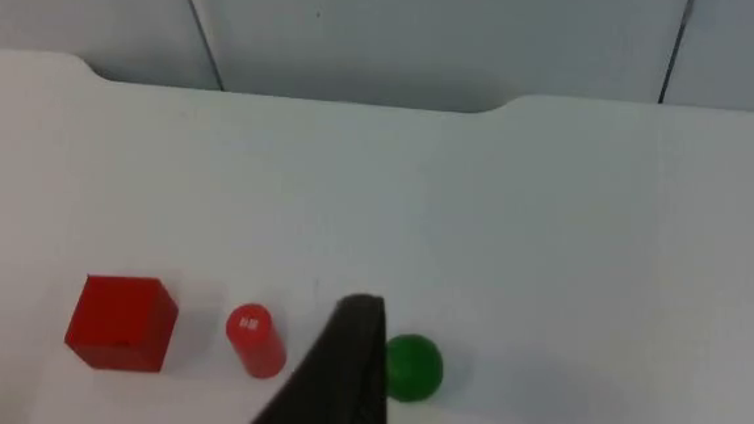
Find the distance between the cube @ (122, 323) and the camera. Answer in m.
0.525 m.

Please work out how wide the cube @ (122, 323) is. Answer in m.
0.068 m wide.

